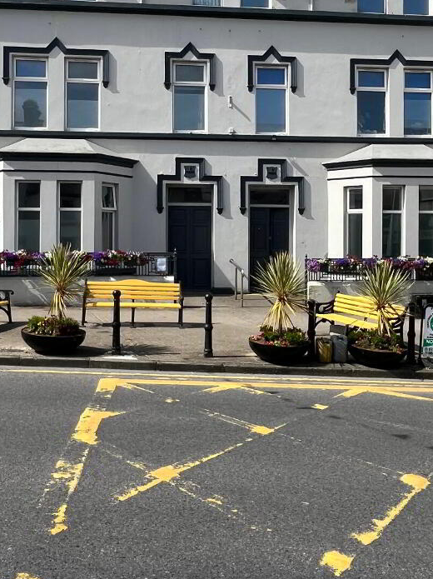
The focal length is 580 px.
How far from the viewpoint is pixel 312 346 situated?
984cm

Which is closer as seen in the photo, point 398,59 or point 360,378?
point 360,378

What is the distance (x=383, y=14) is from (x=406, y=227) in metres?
7.22

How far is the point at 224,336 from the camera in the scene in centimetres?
1201

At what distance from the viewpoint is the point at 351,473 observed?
5220 mm

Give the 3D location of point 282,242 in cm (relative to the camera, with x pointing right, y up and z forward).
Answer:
(221, 156, 1919)

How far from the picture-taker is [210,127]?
1841cm

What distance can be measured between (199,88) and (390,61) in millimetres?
6415

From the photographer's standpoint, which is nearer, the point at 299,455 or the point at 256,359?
the point at 299,455

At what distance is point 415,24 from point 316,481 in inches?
708

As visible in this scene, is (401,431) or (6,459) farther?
(401,431)

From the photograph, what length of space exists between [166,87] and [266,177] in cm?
430

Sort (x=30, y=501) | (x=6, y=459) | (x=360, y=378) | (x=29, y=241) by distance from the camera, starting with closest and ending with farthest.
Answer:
(x=30, y=501)
(x=6, y=459)
(x=360, y=378)
(x=29, y=241)

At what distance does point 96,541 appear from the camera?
13.1ft

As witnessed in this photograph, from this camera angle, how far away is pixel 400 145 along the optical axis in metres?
18.6

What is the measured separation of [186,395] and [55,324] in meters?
3.17

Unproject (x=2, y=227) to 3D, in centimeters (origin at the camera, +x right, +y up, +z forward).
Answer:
(-623, 183, 1691)

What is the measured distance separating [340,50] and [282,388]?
46.1 ft

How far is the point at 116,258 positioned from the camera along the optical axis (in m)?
16.4

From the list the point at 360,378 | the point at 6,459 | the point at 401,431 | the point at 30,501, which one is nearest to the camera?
the point at 30,501

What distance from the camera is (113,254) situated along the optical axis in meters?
16.5

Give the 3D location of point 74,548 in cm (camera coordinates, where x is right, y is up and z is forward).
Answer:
(-91, -166, 390)

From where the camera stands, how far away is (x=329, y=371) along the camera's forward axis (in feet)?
30.5
